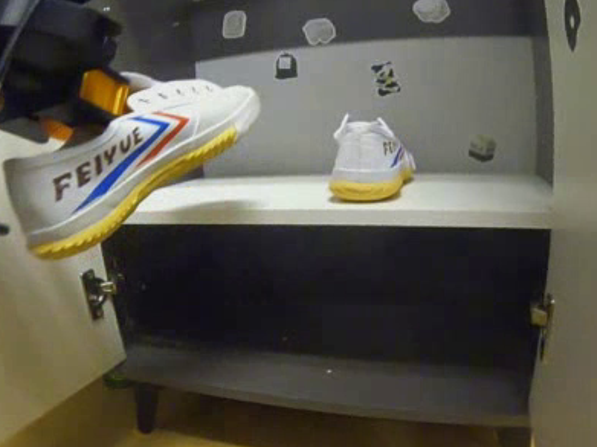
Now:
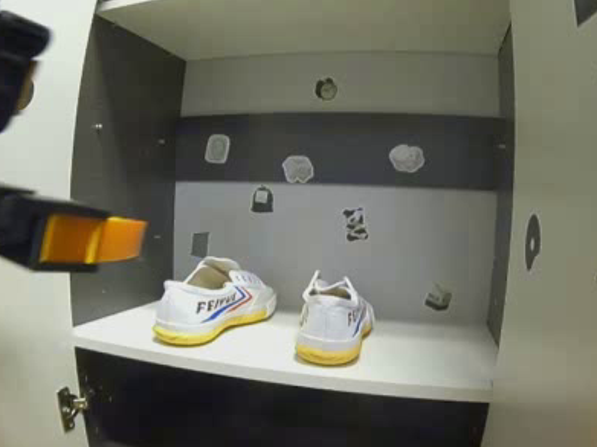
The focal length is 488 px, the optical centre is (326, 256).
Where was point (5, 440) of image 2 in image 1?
[31, 341]
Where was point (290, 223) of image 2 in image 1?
[317, 85]
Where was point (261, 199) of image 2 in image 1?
[285, 65]
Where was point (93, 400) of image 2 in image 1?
[122, 285]
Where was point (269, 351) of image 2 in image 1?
[302, 199]
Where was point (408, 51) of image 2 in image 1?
out of view
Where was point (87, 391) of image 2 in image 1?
[114, 275]
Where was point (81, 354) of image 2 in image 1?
[105, 236]
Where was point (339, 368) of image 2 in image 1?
[380, 202]
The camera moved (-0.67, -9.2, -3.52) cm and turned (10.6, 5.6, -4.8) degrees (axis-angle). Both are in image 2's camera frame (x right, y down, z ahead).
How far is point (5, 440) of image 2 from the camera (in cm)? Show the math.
Same point in image 1: (31, 341)
Lens distortion: too large to triangulate
Depth ≈ 38.9 cm
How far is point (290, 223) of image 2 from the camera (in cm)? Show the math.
Same point in image 1: (317, 85)
Lens distortion: too large to triangulate
Depth ≈ 73.3 cm
